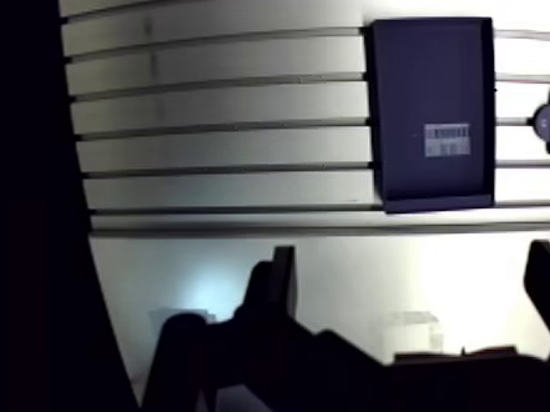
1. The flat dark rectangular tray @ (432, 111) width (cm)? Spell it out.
fourteen centimetres
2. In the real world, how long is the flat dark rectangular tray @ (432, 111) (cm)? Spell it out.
twenty-one centimetres
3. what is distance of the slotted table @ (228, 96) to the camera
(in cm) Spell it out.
fifty-two centimetres
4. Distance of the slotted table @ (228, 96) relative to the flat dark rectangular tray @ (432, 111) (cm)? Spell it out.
twenty-two centimetres
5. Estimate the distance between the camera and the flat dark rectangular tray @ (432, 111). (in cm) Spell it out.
fifty-one centimetres
